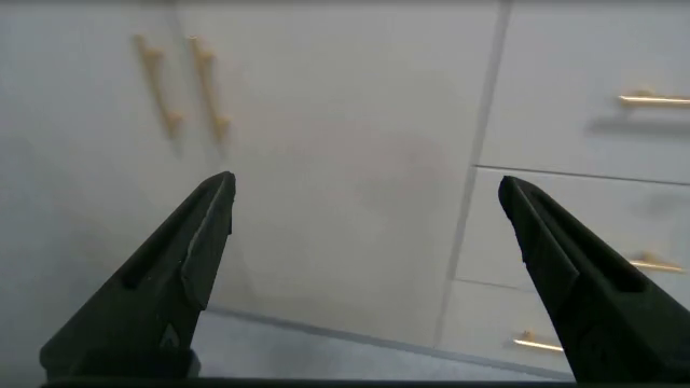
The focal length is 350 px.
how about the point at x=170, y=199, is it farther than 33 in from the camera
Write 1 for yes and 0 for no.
0

